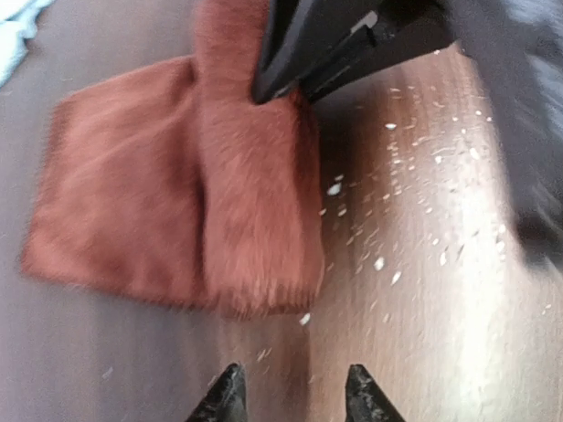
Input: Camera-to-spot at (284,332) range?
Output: 135 millimeters
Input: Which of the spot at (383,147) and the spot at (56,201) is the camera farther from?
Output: the spot at (56,201)
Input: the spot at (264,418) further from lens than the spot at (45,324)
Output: no
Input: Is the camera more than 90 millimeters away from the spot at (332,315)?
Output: yes
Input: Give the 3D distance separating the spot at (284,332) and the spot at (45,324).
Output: 174 millimeters
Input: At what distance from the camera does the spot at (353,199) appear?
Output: 142 millimeters
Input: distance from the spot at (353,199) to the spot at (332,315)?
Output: 55 millimeters
